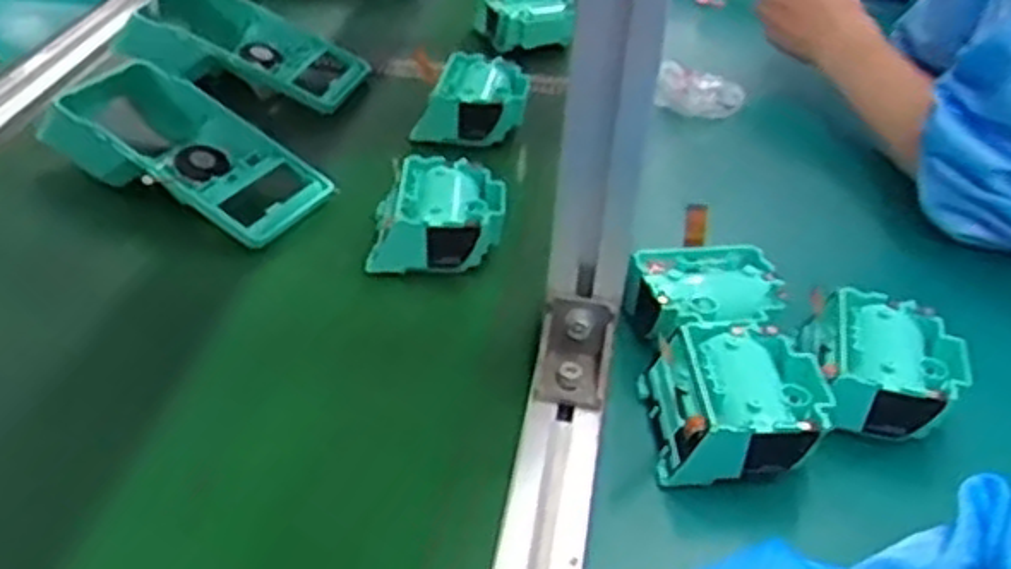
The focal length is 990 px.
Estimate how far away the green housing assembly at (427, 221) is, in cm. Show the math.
Endpoints: (375, 214), (506, 214)
Actual size ≈ 8.0 cm
Size in the image = 506 - 375 = 131 px
Distance = focal length * actual size / size in the image = 990 * 8.0 / 131 = 60.5 cm
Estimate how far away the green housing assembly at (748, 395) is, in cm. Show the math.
Endpoints: (639, 396), (833, 396)
Actual size ≈ 9.5 cm
Size in the image = 833 - 639 = 194 px
Distance = focal length * actual size / size in the image = 990 * 9.5 / 194 = 48.5 cm
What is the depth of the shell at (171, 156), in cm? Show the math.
Endpoints: (63, 93), (307, 214)
Actual size ≈ 17.7 cm
Size in the image = sqrt((307 - 63)^2 + (214 - 93)^2) = 272 px
Distance = focal length * actual size / size in the image = 990 * 17.7 / 272 = 64.4 cm
